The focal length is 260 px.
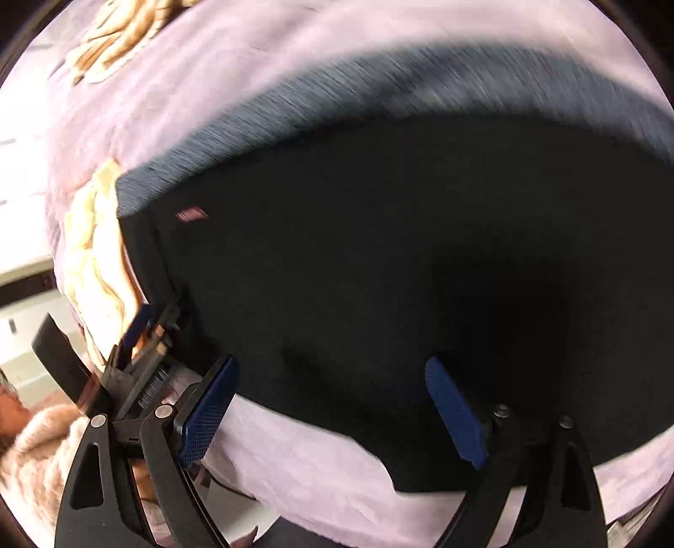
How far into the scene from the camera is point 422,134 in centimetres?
8.7

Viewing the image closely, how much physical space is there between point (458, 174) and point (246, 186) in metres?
0.11

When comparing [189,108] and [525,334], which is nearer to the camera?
[525,334]

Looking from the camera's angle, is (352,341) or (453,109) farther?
(352,341)

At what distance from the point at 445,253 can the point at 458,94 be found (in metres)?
0.07

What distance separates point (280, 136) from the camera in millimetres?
115

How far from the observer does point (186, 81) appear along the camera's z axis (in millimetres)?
126

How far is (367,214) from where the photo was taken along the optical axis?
110 millimetres

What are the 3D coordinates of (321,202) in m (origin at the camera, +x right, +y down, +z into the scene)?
(-0.004, -0.038, 0.118)

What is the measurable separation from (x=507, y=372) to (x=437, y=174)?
9.7cm

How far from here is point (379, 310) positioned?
12.2 centimetres

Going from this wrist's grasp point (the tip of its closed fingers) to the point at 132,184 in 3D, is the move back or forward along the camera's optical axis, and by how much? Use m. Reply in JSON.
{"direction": "forward", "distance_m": 0.054}

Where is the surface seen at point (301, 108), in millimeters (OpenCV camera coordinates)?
(-14, -84, 104)

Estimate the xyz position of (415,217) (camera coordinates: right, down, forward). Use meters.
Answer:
(0.035, -0.027, 0.100)

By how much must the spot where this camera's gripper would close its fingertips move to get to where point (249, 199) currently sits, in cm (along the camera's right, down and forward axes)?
(-4.7, -8.3, 0.7)

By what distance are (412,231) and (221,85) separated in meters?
0.14

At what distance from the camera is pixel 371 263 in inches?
4.58

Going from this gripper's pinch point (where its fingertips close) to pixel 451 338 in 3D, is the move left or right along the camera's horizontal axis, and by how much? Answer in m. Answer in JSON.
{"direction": "right", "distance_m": 0.055}

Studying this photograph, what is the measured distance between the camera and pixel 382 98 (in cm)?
8.8

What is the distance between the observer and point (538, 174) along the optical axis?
69 mm

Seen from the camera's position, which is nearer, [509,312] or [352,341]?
[509,312]

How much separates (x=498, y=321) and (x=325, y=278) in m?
0.09

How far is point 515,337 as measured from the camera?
0.09 meters

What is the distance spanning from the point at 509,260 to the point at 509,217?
0.02m

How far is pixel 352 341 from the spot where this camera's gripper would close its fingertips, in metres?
0.01
